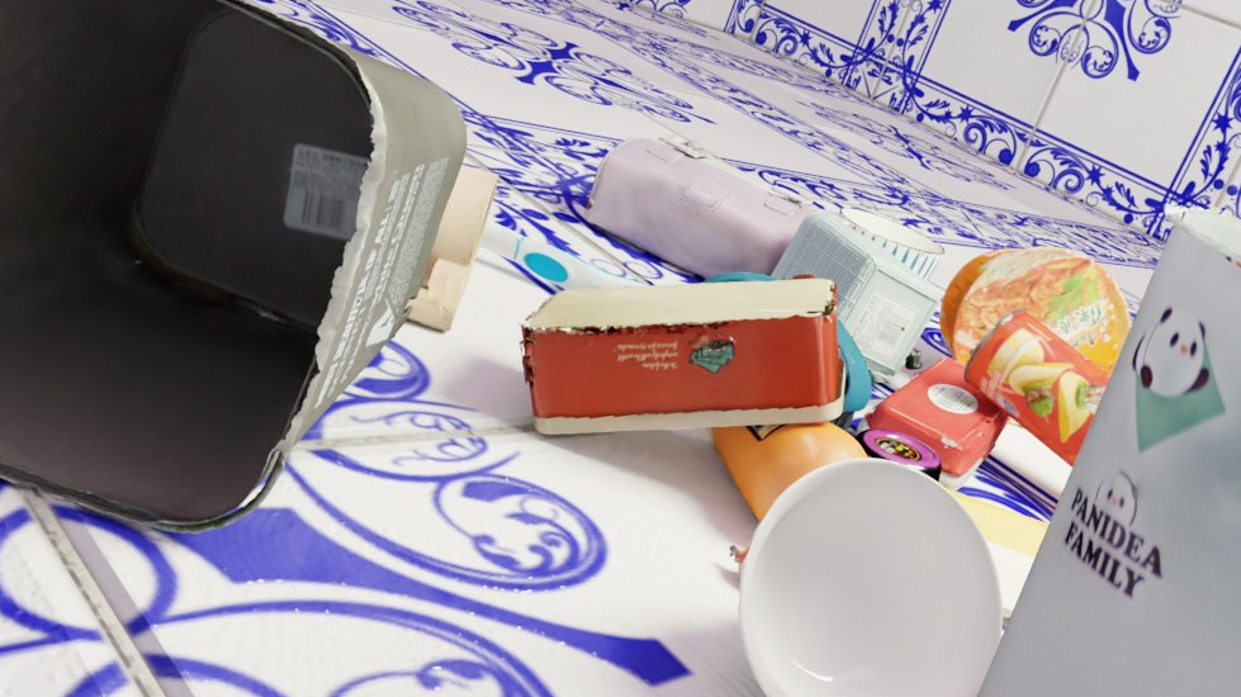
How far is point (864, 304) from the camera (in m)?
0.877
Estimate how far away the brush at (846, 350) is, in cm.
79.4
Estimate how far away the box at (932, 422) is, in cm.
85.2
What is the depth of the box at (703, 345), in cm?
63.8
